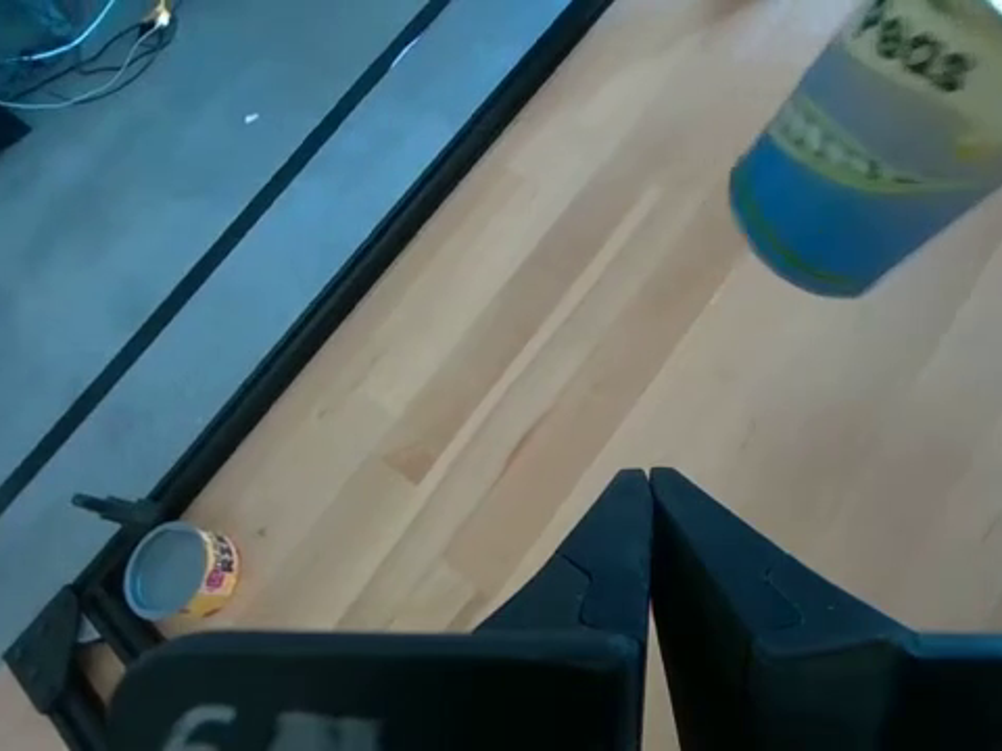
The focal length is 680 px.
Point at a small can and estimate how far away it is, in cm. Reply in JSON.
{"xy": [176, 574], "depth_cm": 45.5}
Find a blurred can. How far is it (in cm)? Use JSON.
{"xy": [917, 126], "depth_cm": 16.8}
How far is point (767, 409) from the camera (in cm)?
43.4
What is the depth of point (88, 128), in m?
2.195
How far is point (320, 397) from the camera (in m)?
0.520
